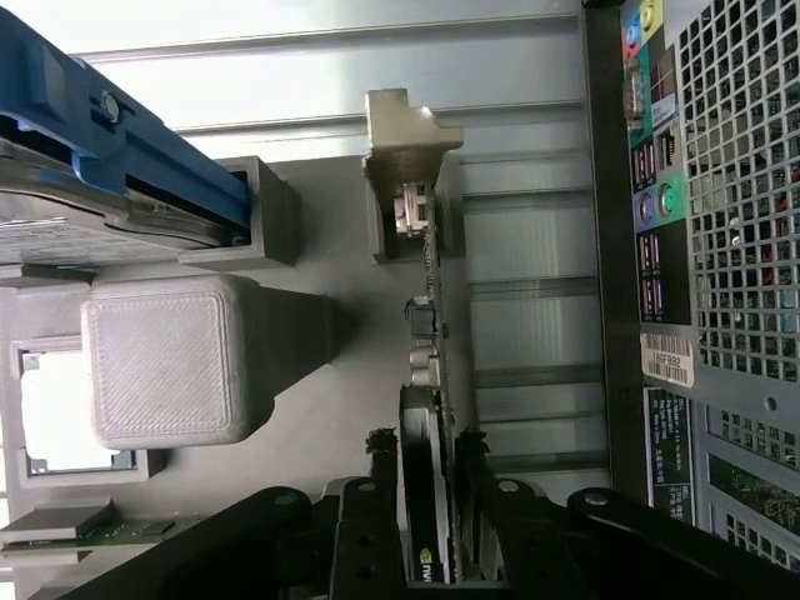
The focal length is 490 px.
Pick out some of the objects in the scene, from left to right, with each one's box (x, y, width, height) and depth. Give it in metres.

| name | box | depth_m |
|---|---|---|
| green circuit board | [0, 516, 205, 40] | 0.205 |
| gray plastic block | [0, 499, 112, 46] | 0.205 |
| gray plastic block | [0, 264, 94, 25] | 0.215 |
| gray plastic block | [11, 335, 155, 154] | 0.211 |
| gray plastic block | [81, 275, 251, 175] | 0.080 |
| gray plastic block | [179, 156, 123, 116] | 0.194 |
| green circuit board | [709, 455, 91, 80] | 0.153 |

